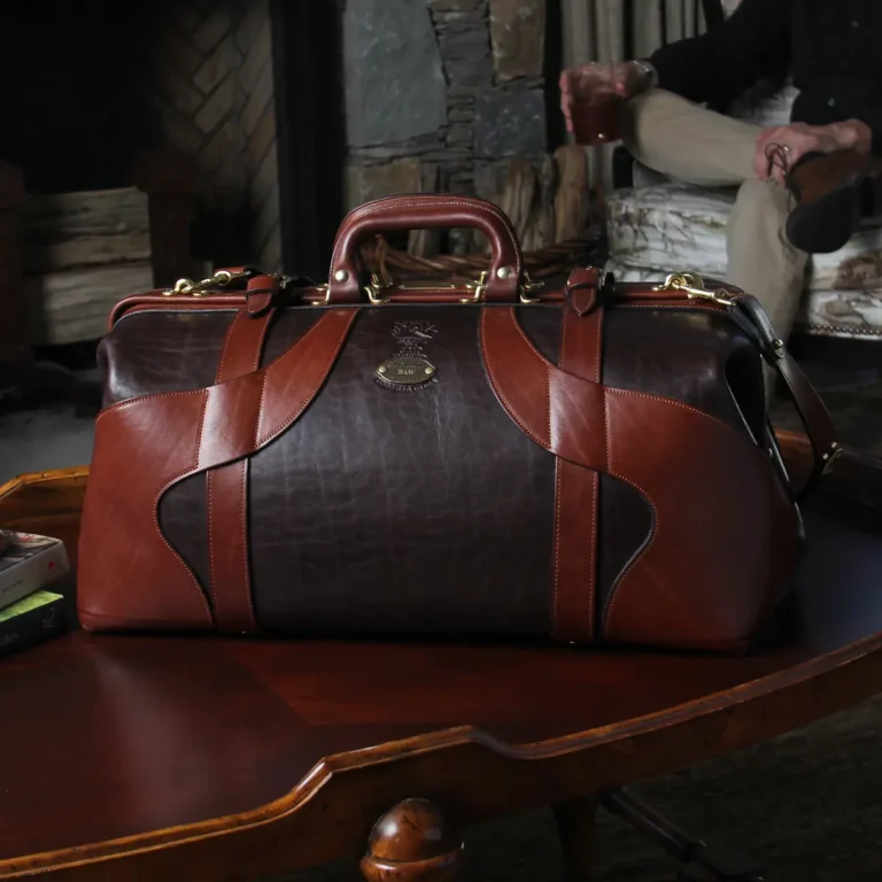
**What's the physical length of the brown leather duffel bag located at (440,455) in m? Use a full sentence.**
The longest visible dimension of the brown leather duffel bag located at (440,455) is 0.53 meters.

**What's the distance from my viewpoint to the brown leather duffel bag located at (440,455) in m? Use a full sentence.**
The camera is separated from the brown leather duffel bag located at (440,455) by 1.39 meters.

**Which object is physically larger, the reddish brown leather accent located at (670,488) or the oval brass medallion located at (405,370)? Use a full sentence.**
In the comparison of the oval brass medallion located at (405,370) and the reddish brown leather accent located at (670,488), the larger is the reddish brown leather accent.

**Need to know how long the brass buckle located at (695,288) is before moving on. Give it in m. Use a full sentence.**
The length of the brass buckle located at (695,288) is about 0.06 meters.

